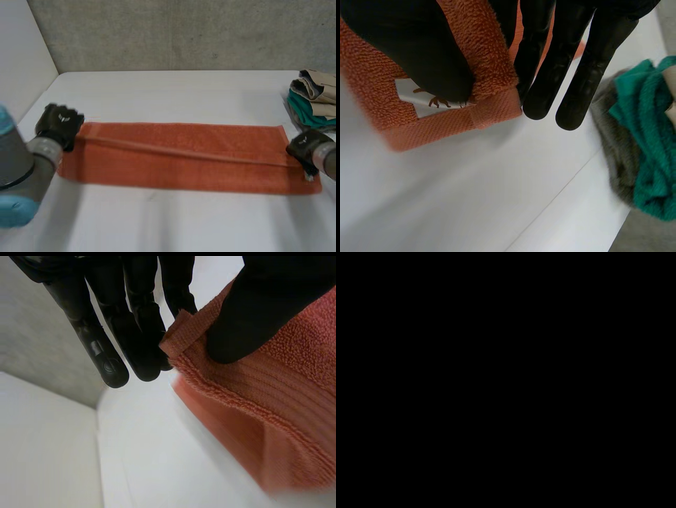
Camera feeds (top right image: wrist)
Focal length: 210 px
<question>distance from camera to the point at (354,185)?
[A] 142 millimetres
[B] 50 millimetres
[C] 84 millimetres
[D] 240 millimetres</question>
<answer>[A]</answer>
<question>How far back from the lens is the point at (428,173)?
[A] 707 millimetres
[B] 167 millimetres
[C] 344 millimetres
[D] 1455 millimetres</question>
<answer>[B]</answer>
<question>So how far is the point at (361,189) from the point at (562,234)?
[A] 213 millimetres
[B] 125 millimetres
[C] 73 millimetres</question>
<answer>[A]</answer>
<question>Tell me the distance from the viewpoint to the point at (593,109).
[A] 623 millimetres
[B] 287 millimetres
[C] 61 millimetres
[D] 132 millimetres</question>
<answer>[B]</answer>
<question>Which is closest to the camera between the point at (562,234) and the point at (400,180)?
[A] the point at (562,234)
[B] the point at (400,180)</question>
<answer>[B]</answer>
